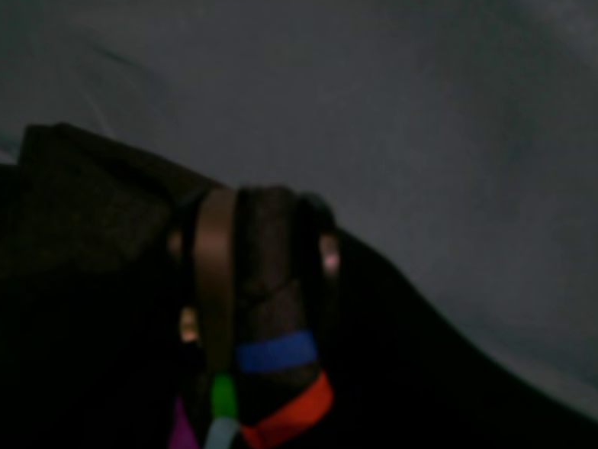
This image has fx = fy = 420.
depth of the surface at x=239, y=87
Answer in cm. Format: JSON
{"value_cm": 14.5}
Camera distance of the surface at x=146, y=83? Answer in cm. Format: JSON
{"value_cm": 16.7}
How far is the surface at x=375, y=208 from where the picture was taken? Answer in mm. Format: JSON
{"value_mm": 122}
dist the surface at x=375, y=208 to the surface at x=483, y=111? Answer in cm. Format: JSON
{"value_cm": 3.6}
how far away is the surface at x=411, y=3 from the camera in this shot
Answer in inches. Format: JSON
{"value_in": 4.7}
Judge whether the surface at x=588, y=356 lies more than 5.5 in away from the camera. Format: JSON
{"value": false}
